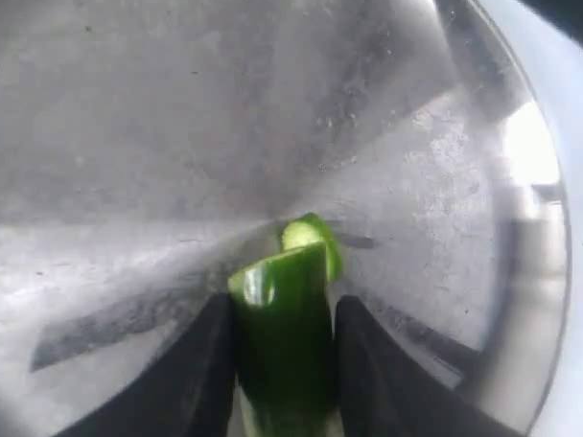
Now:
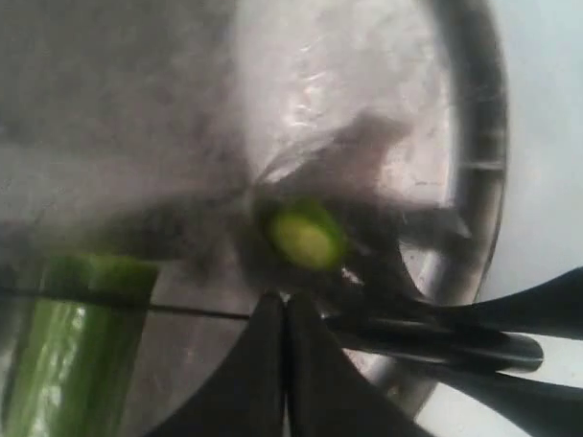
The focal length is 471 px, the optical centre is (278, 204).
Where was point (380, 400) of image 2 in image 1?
on the gripper
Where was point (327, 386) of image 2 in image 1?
on the gripper
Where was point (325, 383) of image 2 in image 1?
on the gripper
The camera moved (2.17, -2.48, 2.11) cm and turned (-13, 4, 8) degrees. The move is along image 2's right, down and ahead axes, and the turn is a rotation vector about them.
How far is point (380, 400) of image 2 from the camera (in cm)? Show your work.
Same point in image 1: it moves with the camera, so can't triangulate
Depth by eye ≈ 7.3 cm
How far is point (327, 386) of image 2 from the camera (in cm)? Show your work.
Same point in image 1: it moves with the camera, so can't triangulate
Depth by eye ≈ 7.7 cm
